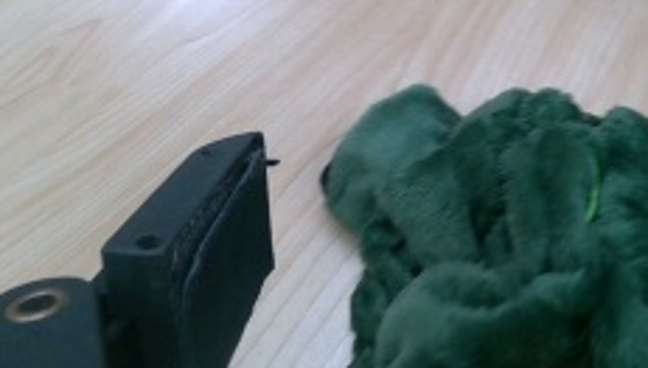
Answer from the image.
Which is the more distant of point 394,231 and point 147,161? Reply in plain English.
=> Out of point 394,231 and point 147,161, the one further from the camera is point 147,161.
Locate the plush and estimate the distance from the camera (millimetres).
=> 509,279, 155 millimeters
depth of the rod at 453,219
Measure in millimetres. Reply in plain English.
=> I can't spot any rod.
